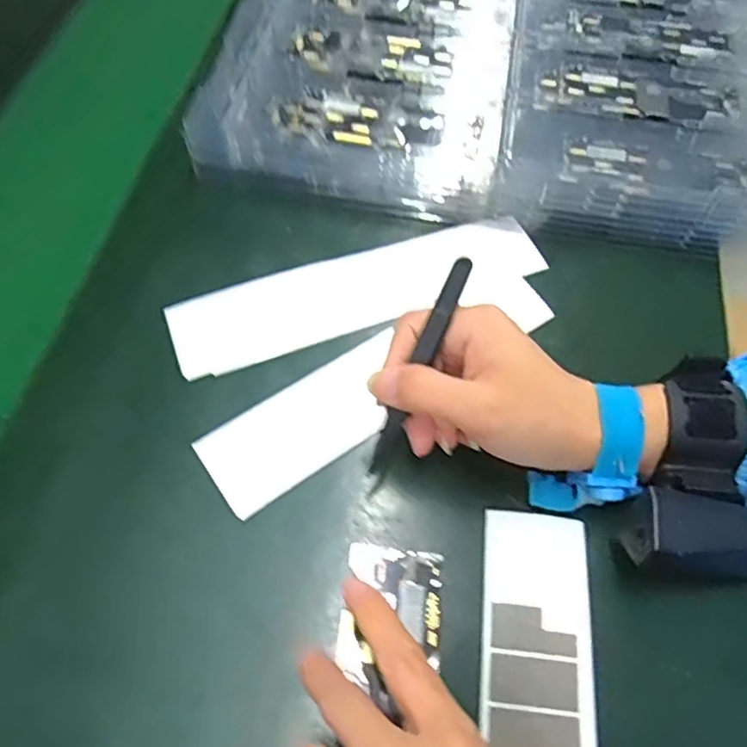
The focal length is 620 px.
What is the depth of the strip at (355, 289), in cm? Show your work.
Edge pixels: (173, 348), (528, 236)
Actual size across the view ≈ 22.8 cm
Size in pixels = √((528 − 173)² + (348 − 236)²) = 372 px
Depth = focal length × actual size / size in pixels = 620 × 22.8 / 372 = 38.0 cm
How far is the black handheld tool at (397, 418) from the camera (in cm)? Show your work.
Edge pixels: (467, 258), (368, 494)
Actual size across the view ≈ 12.1 cm
Size in pixels = √((467 − 368)² + (494 − 258)²) = 256 px
Depth = focal length × actual size / size in pixels = 620 × 12.1 / 256 = 29.3 cm
